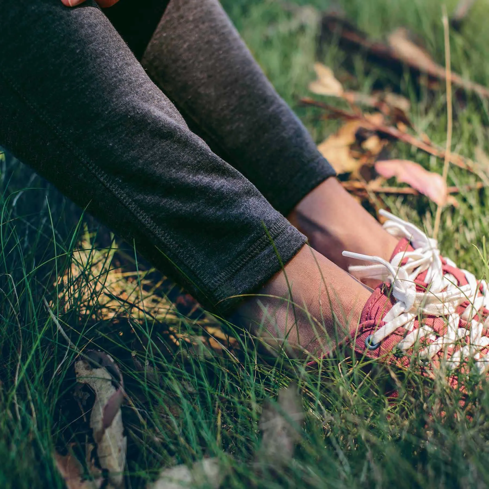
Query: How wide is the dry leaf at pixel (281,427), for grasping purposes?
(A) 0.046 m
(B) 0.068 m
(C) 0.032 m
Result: (C)
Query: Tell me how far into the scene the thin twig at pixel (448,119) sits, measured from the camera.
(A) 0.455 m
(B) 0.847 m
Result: (B)
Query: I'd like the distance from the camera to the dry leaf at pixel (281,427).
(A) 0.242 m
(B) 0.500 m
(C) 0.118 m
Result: (B)
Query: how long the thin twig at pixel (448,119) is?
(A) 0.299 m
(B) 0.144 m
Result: (A)
